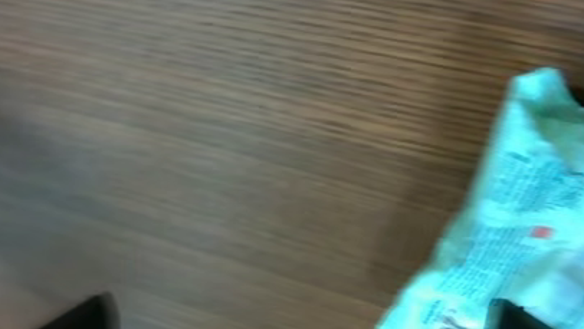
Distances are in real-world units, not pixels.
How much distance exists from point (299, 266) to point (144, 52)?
11.7 centimetres

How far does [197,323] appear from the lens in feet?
0.894

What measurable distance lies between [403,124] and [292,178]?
0.173 feet

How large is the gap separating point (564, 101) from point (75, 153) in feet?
0.686

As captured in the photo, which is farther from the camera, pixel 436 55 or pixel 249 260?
pixel 249 260

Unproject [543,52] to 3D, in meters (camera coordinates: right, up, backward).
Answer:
(0.076, 0.034, -0.139)

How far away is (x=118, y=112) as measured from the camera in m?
0.206

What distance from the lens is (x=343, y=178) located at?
0.187 metres

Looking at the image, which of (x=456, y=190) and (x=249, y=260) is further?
(x=249, y=260)

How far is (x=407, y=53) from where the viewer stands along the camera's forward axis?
152 mm

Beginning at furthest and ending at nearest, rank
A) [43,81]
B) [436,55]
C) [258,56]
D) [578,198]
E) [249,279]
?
[249,279]
[43,81]
[258,56]
[436,55]
[578,198]

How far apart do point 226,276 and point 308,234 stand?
5.9cm

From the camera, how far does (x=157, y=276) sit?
0.853 ft

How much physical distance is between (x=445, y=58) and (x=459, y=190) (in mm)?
52

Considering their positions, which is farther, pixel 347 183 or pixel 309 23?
pixel 347 183

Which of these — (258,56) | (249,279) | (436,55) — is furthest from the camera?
(249,279)

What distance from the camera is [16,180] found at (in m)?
0.254

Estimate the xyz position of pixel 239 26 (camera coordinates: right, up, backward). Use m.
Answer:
(-0.019, 0.050, -0.166)

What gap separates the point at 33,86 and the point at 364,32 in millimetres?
155

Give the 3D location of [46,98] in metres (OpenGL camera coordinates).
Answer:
(-0.113, 0.031, -0.215)

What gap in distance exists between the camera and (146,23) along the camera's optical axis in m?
0.177

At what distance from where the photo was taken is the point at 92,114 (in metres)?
0.211

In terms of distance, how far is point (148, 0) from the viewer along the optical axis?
0.564 feet
